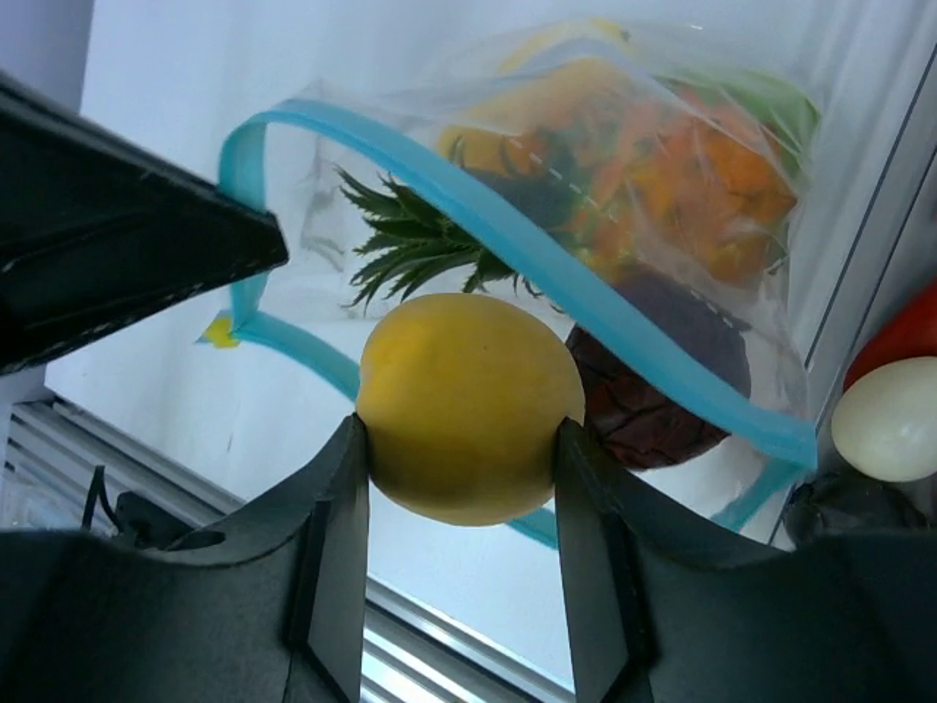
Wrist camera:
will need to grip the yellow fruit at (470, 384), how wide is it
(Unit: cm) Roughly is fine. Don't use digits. five centimetres
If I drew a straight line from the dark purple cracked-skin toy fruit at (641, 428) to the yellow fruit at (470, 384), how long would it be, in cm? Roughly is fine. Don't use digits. seven centimetres
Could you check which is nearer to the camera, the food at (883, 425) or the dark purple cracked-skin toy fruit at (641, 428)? the dark purple cracked-skin toy fruit
